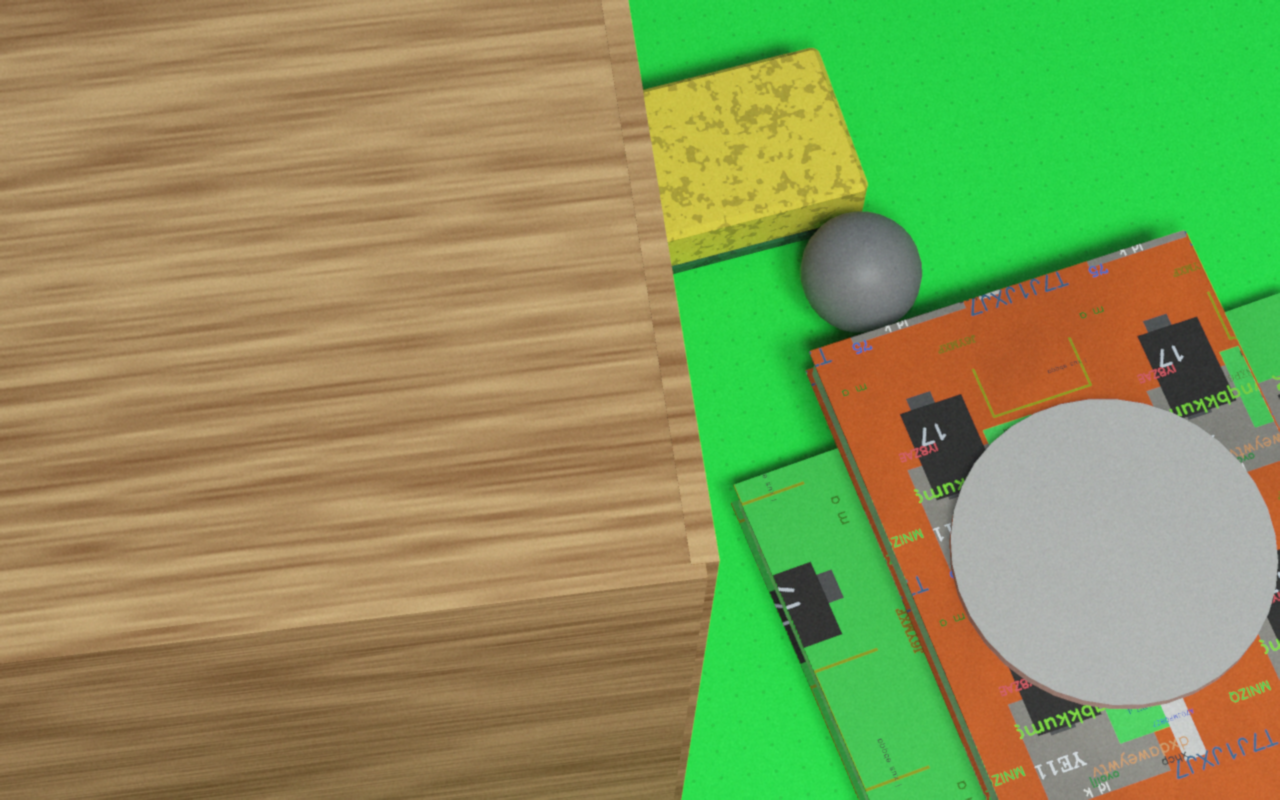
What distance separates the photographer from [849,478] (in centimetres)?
115.4

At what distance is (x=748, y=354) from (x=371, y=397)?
35.7cm

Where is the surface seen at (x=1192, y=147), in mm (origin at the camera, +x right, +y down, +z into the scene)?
(188, -86, 1225)

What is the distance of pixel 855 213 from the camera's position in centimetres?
117.3

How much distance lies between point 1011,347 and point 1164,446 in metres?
0.059

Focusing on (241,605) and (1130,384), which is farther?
(1130,384)

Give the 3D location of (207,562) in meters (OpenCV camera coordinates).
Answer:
(-0.099, 0.037, 0.827)

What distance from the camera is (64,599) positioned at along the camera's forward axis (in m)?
0.822

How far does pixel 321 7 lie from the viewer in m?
0.886

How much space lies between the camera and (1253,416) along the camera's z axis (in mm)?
1150

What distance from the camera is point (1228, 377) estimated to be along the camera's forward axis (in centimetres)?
115.5

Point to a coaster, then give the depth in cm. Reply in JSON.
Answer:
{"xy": [1113, 554], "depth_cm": 112.5}

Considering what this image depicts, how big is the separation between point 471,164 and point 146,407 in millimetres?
99

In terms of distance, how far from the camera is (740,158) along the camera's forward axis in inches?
46.60

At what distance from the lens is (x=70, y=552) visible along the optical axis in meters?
0.826

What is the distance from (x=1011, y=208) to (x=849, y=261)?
3.18 inches

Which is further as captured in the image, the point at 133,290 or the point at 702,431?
the point at 702,431

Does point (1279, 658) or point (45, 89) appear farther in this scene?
point (1279, 658)
